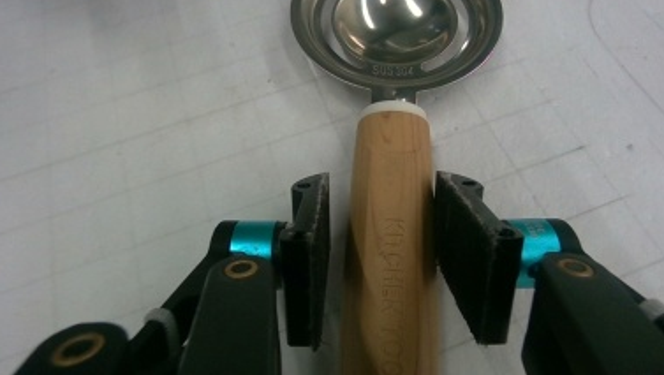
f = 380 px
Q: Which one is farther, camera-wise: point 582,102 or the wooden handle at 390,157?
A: Farther: point 582,102
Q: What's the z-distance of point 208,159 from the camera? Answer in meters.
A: Looks like 0.129 m.
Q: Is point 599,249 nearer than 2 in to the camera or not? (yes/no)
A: no
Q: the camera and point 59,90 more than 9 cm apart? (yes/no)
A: yes
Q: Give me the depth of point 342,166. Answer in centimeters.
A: 12.3 cm.
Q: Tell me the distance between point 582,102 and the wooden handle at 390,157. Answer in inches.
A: They're about 3.3 in apart.
